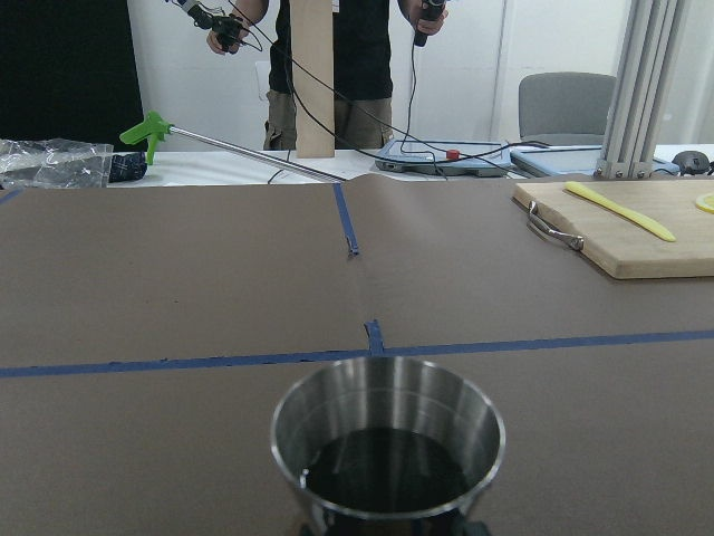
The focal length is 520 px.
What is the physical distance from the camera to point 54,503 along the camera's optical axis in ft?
0.760

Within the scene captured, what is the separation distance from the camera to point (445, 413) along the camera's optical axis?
202 mm

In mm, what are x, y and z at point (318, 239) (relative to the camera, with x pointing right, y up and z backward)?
(-39, 31, -516)

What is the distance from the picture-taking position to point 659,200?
580 millimetres

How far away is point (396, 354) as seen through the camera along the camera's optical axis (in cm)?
33.6

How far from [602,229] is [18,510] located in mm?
490

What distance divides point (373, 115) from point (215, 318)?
4.336 feet

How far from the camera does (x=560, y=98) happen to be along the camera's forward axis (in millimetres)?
2135

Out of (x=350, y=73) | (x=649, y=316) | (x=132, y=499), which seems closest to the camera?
(x=132, y=499)

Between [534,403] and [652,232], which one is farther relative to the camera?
[652,232]

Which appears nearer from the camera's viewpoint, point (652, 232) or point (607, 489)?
point (607, 489)

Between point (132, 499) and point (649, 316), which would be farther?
point (649, 316)

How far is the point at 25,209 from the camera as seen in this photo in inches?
23.45

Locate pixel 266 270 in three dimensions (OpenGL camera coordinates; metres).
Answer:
(-0.080, 0.000, -0.451)

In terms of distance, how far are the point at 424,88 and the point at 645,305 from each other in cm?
230.1

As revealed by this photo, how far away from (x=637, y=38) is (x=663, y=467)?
0.573 metres

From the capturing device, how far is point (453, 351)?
0.341 meters

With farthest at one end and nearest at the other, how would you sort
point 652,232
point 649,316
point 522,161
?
point 522,161 → point 652,232 → point 649,316

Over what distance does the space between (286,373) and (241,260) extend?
0.582ft

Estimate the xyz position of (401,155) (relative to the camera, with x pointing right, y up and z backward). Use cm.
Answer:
(9.7, 25.8, -116.1)

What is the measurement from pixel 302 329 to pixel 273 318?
2.7cm

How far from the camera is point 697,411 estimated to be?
0.288 metres

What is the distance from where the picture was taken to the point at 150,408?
289mm
